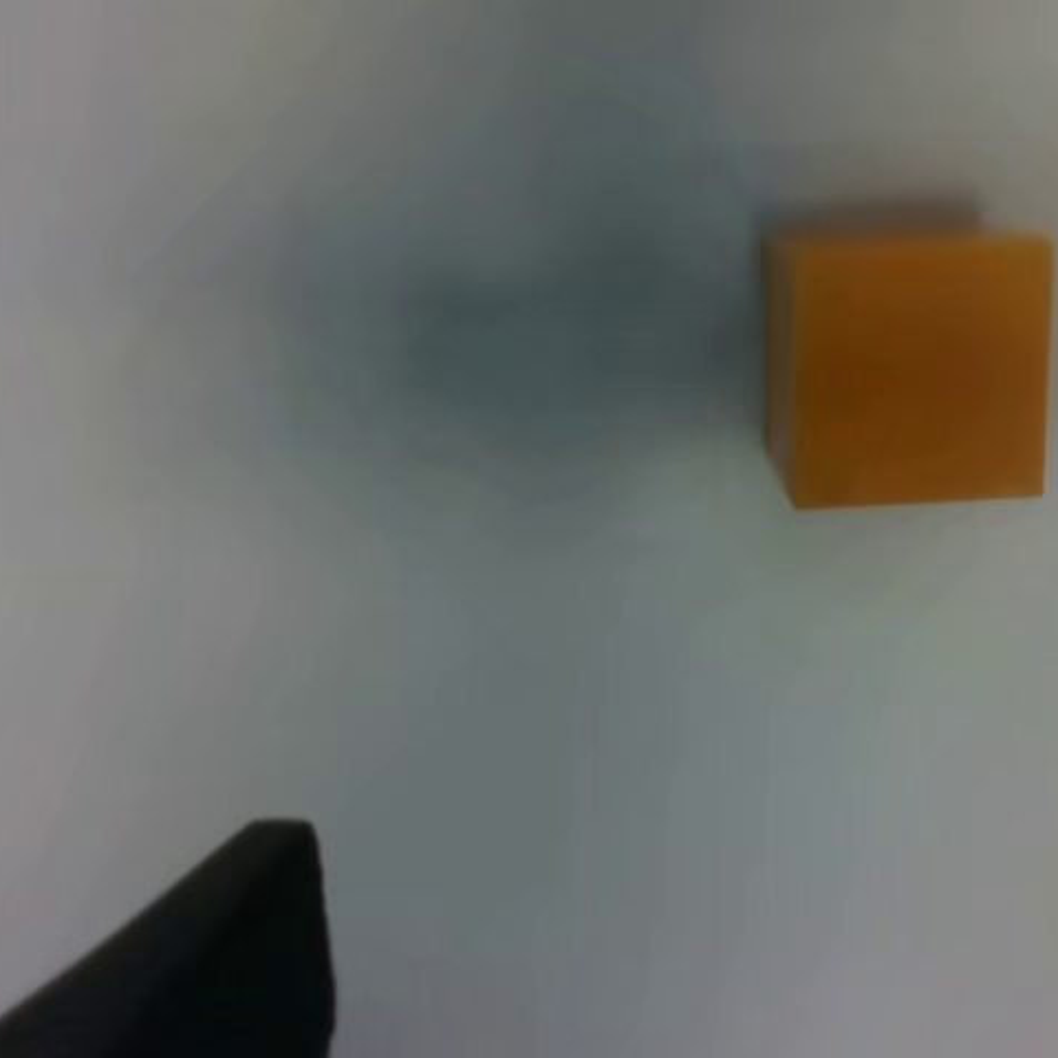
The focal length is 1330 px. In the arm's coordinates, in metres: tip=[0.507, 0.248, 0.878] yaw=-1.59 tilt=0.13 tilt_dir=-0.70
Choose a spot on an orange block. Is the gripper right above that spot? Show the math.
Orange block: at (907, 336)
Spot straight below the gripper: (656, 467)
Gap right in the image ≈ 0.038 m
Gap up in the image ≈ 0.032 m
Image right, in the arm's axes = (cos(yaw), sin(yaw)) = (cos(-1.59), sin(-1.59)) = (-0.019, -1.000)
Image up, in the arm's axes = (-sin(yaw), cos(yaw)) = (1.000, -0.019)
Move = gap right × image right + gap up × image up = 0.038 × (-0.019, -1.000) + 0.032 × (1.000, -0.019) = (0.031, -0.039) m
Target = tip + move = (0.507, 0.248) + (0.031, -0.039) = (0.538, 0.209) m
Length of the move = √(0.031² + (-0.039)²) = 0.050 m
Lined up (within 0.02 m)? 0.050 ≥ 0.02, so no
